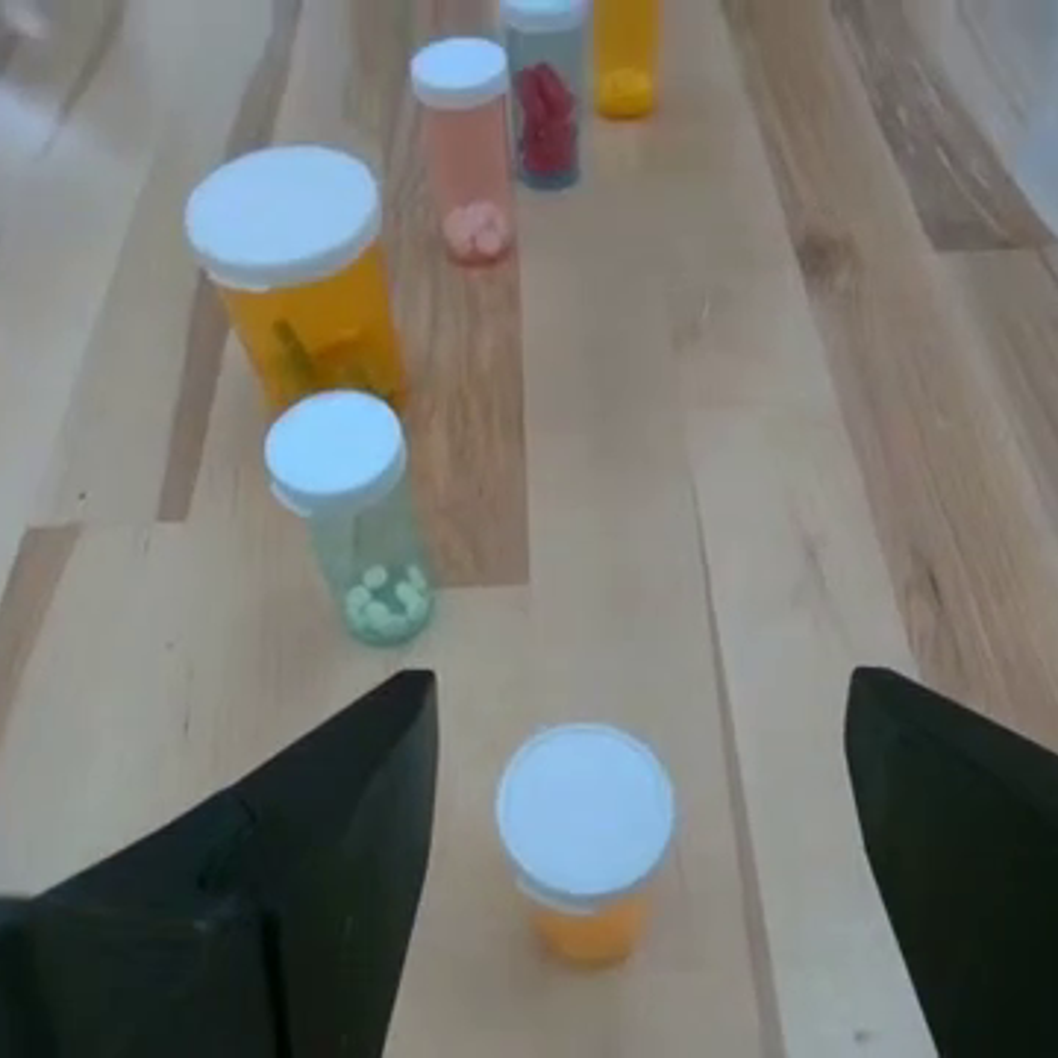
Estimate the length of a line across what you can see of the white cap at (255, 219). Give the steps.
Actual span: about 4.4 cm
Endpoints: (186, 228), (378, 204)
Span in pixels = sqrt((378 - 186)^2 + (228 - 204)^2) = 193 px
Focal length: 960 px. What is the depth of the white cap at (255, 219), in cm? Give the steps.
Distance = focal length * actual span / span in pixels = 960 * 4.4 / 193 = 21.9 cm
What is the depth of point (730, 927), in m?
0.186
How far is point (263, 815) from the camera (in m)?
0.071
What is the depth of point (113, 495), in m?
0.256
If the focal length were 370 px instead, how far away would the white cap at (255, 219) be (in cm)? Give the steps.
Distance = focal length * actual span / span in pixels = 370 * 4.4 / 193 = 8.4 cm
